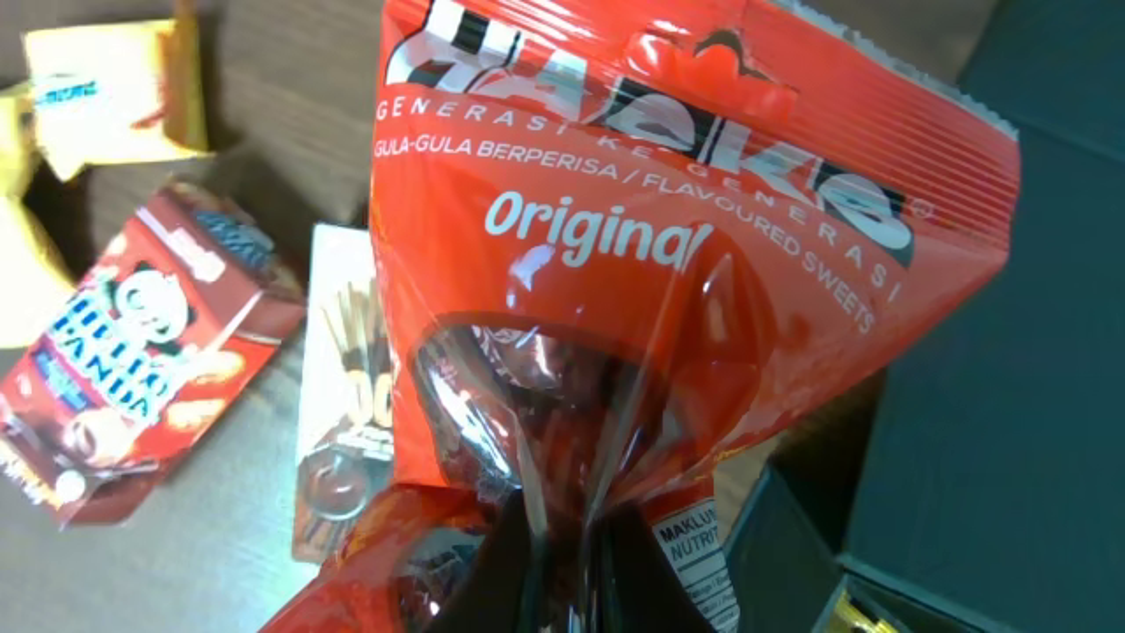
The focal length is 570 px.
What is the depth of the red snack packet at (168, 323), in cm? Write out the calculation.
Physical span ≈ 14.8 cm
Edge pixels: (25, 489), (252, 227)
Span in the image = sqrt((252 - 25)^2 + (489 - 227)^2) = 347 px
Distance from the camera = focal length * physical span / span in the image = 570 * 14.8 / 347 = 24.3 cm
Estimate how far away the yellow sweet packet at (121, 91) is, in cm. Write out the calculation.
Physical span ≈ 6.5 cm
Edge pixels: (36, 107), (197, 77)
Span in the image = sqrt((197 - 36)^2 + (107 - 77)^2) = 164 px
Distance from the camera = focal length * physical span / span in the image = 570 * 6.5 / 164 = 22.6 cm
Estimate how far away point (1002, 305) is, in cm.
19.3
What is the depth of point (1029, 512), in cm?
17.3
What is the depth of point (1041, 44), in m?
0.215
